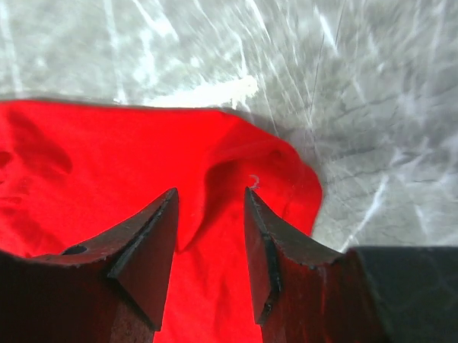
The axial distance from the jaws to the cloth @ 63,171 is 7.1 centimeters.
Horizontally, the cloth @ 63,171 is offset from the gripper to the left.
